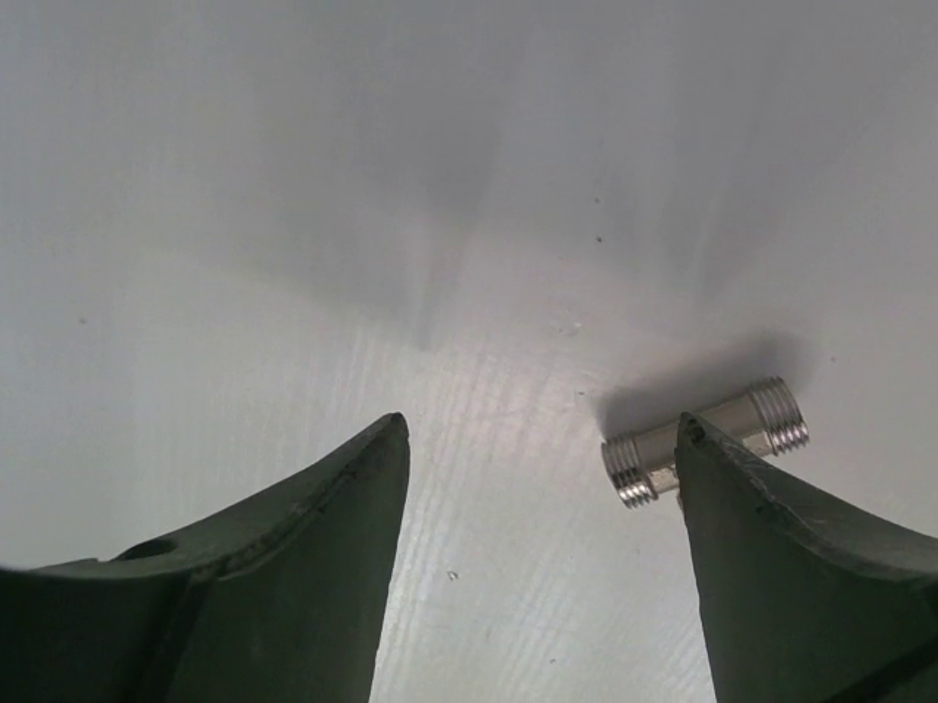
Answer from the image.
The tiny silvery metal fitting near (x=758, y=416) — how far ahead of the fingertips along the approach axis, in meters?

About 0.013 m

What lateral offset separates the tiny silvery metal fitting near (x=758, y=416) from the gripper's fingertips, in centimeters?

Right: 5.8 cm

